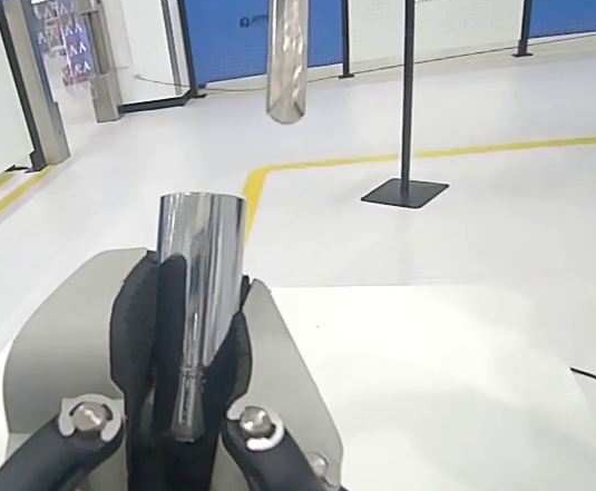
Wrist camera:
Query: Is the sign stand @ (406, 189) nearer the camera than the spot at (246, 439), or is it the reverse?
Result: The spot at (246, 439).
Query: How far away from the viewer does the spot at (195, 106) sit?
Result: 4.99 m.
Query: When you look at this picture and think about how far things are from the camera, which would you say is nearer, the spot at (424, 9) or the spot at (345, 154)?
Result: The spot at (345, 154).
Query: Need depth of the spot at (82, 47) from the camera.
Result: 4.63 m.
Query: distance from camera to the spot at (548, 110)?
Result: 3.56 m.
Query: The spot at (246, 439) is how far from the sign stand @ (406, 189)?
Result: 2.58 m.
Query: Checking: how far is the spot at (195, 106) from the spot at (114, 157)?
Result: 1.45 m.
Query: Estimate the camera's range to the spot at (114, 157).
Result: 3.74 m.
